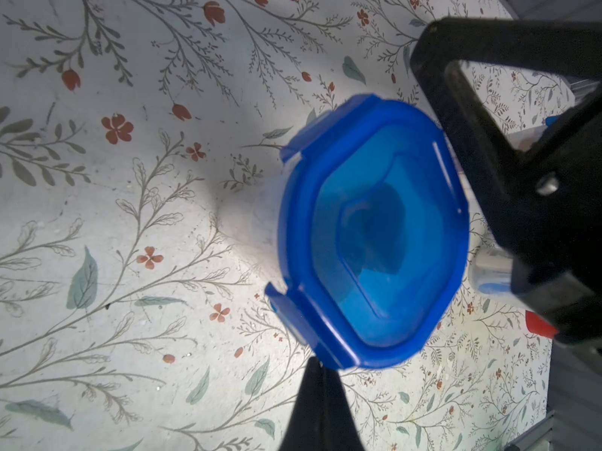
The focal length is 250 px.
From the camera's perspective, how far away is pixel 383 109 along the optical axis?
0.251 feet

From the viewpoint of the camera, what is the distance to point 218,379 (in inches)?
7.97

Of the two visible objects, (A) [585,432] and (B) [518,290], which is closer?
(B) [518,290]

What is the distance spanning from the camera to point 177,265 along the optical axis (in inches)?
7.31

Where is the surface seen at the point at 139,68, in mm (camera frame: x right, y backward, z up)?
(-104, -171, 95)

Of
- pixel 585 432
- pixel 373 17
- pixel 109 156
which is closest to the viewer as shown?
pixel 109 156

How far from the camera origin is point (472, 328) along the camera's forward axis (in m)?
0.38

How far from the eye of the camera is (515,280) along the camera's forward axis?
6.6 centimetres

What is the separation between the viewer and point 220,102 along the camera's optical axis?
0.636 feet

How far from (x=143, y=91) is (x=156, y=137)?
0.03 metres

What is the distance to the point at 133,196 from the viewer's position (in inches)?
6.78

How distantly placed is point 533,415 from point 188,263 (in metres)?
0.75

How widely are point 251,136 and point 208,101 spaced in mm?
37

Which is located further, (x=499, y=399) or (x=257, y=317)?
(x=499, y=399)

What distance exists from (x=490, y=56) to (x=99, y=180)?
0.660 feet

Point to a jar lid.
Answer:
(372, 233)

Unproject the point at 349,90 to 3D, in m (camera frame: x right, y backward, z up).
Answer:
(0.049, -0.248, 0.126)

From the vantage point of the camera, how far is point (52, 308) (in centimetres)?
15.7
